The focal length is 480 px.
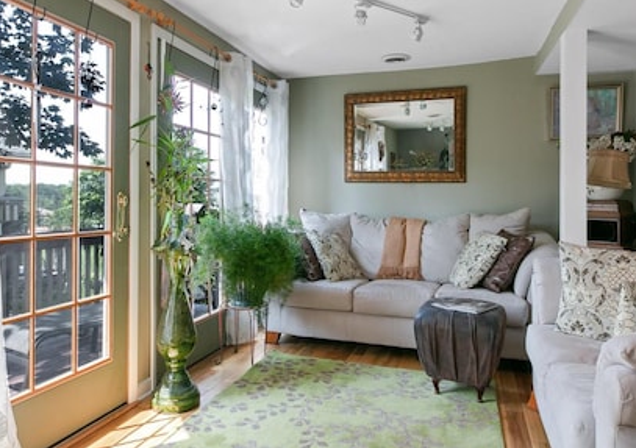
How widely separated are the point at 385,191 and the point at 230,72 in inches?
72.7

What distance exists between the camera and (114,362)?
263 centimetres

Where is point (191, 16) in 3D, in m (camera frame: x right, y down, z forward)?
(-0.85, -1.40, 3.15)

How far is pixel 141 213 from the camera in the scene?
277 centimetres

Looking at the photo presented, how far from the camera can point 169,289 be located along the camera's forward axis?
2.92 meters

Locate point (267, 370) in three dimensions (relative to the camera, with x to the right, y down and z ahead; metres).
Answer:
(-0.34, 0.98, 3.25)

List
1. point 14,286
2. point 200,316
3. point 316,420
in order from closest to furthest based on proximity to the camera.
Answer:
point 14,286
point 316,420
point 200,316

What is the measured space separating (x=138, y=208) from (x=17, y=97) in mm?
871

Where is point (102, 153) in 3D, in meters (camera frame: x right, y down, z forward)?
(-1.15, -0.38, 2.51)

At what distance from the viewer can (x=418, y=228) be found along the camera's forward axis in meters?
4.08

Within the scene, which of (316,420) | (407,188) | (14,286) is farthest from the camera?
(407,188)

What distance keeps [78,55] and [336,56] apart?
7.41 feet

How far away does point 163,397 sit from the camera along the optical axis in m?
2.67

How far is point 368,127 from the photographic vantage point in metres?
4.59

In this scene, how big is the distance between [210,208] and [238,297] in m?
0.67

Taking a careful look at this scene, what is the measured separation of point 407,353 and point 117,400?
80.0 inches

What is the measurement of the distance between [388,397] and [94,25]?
2.59 m

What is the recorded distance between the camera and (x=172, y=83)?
10.0 ft

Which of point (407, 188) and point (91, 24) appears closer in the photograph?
point (91, 24)

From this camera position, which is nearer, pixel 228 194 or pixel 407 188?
pixel 228 194

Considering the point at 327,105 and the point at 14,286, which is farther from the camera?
the point at 327,105

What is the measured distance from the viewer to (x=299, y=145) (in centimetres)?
480

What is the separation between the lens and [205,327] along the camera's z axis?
3.53 meters
